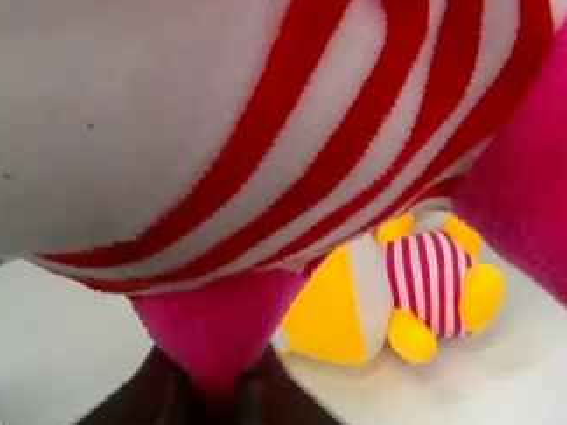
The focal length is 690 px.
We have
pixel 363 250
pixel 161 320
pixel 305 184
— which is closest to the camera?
pixel 305 184

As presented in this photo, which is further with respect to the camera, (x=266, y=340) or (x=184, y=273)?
(x=266, y=340)

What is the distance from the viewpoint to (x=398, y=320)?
1.644ft

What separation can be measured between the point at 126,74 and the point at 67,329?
0.533 m

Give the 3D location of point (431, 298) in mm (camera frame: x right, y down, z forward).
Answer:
(107, 63, 505)

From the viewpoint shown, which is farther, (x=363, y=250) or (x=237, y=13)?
(x=363, y=250)

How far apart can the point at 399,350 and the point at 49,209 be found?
45.6 centimetres

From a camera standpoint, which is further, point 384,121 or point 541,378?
point 541,378

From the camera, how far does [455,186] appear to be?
104 millimetres

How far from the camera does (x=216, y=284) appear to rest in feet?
0.341

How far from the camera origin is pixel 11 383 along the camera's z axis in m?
0.519

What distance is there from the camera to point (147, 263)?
3.40 inches

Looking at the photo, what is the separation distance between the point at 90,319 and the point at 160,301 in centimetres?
48.2

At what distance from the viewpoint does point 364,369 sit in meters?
0.531

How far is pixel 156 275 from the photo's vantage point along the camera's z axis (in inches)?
3.60

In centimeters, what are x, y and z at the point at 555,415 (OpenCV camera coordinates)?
(19.8, 14.8, 50.6)

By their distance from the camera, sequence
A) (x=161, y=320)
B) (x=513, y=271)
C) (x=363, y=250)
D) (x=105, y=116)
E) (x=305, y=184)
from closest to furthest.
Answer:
(x=105, y=116) → (x=305, y=184) → (x=161, y=320) → (x=363, y=250) → (x=513, y=271)

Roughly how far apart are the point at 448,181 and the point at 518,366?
476 millimetres

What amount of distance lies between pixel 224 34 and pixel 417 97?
0.028 metres

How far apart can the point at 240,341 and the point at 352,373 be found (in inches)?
17.18

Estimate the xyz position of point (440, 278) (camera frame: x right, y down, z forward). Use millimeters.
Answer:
(113, 49, 508)

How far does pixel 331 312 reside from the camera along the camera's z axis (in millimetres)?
486

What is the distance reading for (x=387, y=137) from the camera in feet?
0.270
